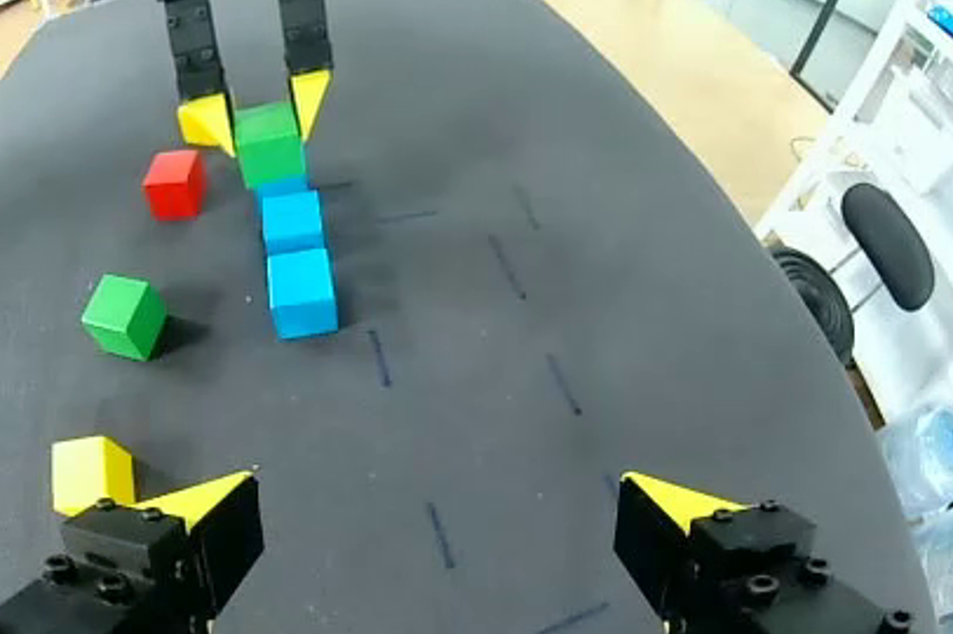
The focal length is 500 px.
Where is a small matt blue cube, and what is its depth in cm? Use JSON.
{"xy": [303, 299], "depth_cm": 21.6}
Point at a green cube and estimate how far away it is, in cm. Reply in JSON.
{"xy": [125, 311], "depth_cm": 19.8}
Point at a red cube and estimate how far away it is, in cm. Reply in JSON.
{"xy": [177, 181], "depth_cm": 24.7}
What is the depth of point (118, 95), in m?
0.338
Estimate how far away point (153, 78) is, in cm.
35.3
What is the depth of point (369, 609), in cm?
17.2
